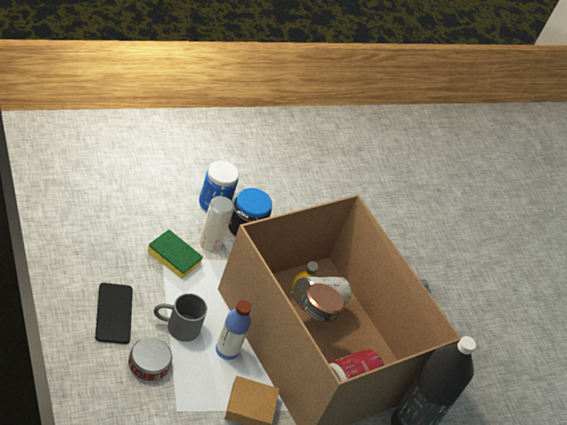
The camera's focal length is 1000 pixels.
Depth estimate for the spot at pixel (409, 385), please. Measure in cm. 204 centimetres
From this vantage point, how far off is the can at (322, 302)? Measure in cm. 201 centimetres
Depth-wise, which is further back, the spot at pixel (150, 370) or the spot at pixel (83, 113)? The spot at pixel (83, 113)
i need the depth for the sponge at (175, 253)
Measure in cm. 219 centimetres
What depth would a depth sensor at the camera report for the mug at (184, 316)? Measure in cm. 211 centimetres
